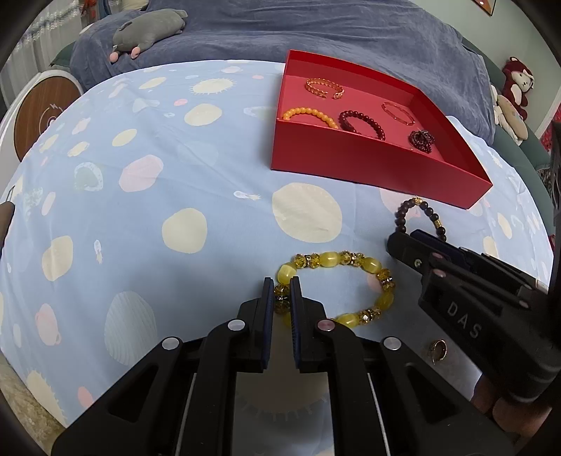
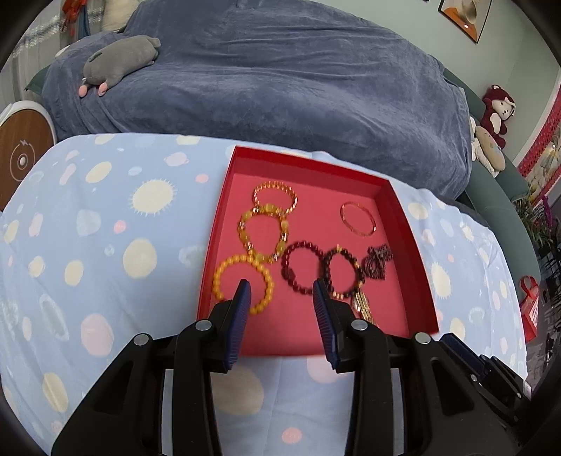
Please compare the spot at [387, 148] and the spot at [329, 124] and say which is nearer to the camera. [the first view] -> The spot at [387, 148]
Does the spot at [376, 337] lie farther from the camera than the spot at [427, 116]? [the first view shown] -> No
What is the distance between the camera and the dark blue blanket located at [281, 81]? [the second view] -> 73.3 cm
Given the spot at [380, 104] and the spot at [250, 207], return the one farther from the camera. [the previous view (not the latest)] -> The spot at [380, 104]
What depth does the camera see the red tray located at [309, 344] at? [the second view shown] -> 19.0 cm
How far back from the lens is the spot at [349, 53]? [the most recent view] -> 80.5 cm
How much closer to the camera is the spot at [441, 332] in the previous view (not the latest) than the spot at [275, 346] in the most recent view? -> 6.6 cm
